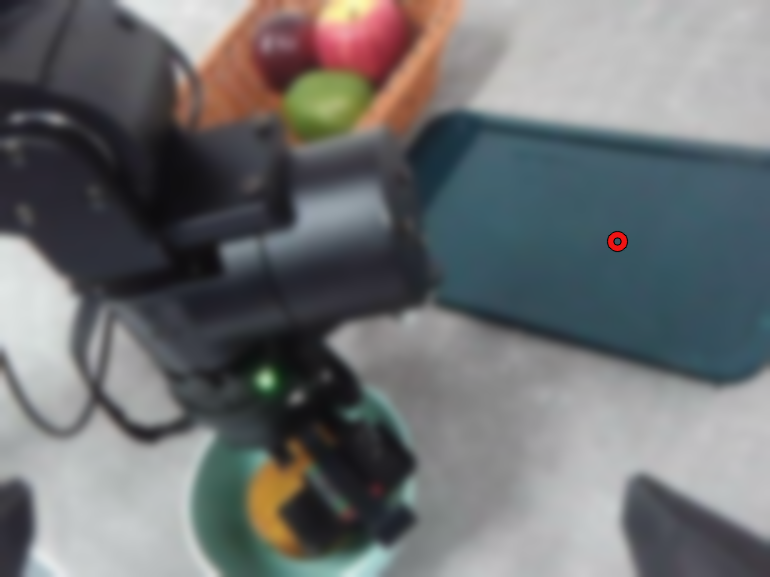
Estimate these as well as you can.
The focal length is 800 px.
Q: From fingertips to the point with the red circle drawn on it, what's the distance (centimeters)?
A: 40.7 cm
